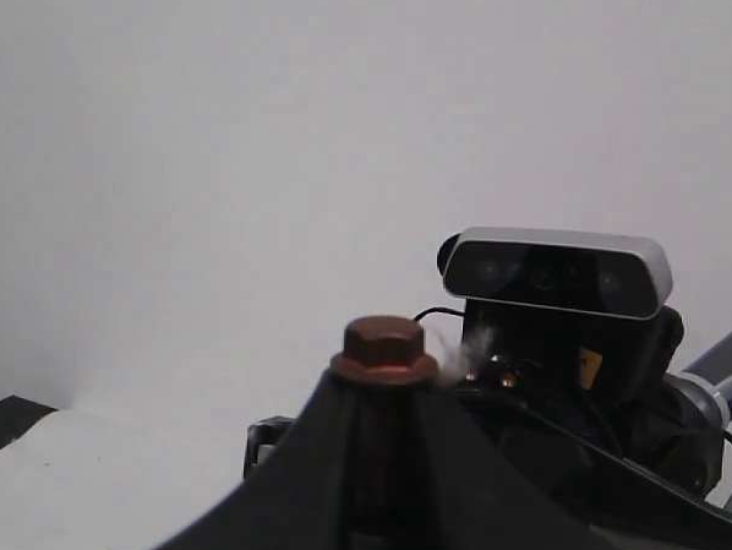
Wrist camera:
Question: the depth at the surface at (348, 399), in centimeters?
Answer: About 10.2 centimeters.

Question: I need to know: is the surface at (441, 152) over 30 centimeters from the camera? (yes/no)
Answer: Yes.

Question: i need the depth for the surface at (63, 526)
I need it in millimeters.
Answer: About 563 millimeters.

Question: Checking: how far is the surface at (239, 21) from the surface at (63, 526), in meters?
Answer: About 0.493 meters.

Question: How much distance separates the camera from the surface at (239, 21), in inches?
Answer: About 22.5 inches.

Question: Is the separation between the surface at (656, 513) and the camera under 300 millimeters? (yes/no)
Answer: Yes.

